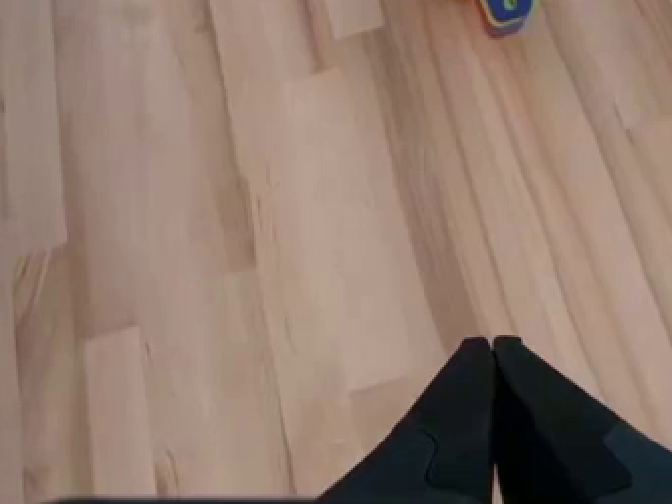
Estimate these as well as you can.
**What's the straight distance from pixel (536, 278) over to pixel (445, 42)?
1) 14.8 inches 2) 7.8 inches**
2

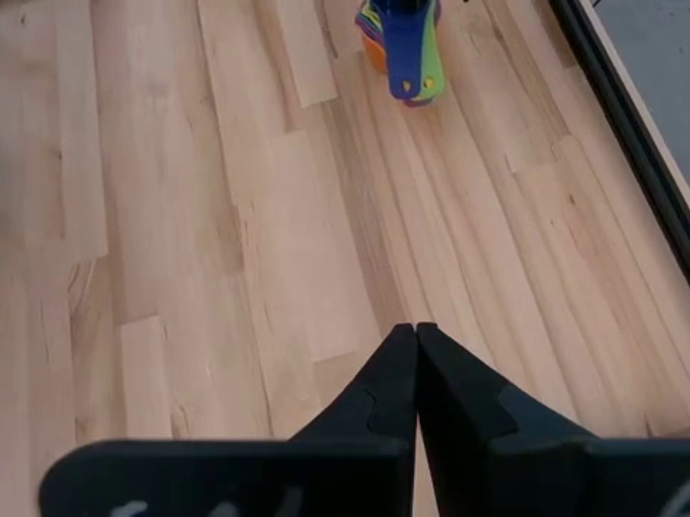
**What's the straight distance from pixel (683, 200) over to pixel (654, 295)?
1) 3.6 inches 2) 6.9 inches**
1

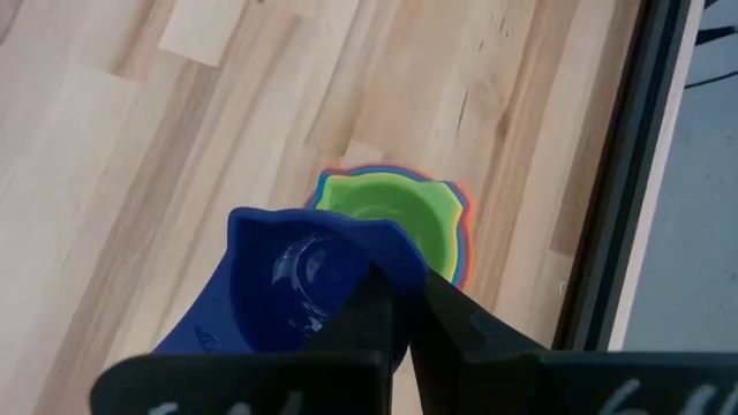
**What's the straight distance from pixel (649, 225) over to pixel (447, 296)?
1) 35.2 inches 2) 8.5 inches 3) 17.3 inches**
2

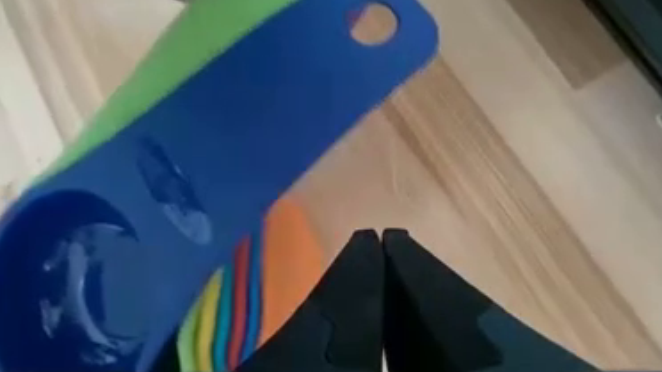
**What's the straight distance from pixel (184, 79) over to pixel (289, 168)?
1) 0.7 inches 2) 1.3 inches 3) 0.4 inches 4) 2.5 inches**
2

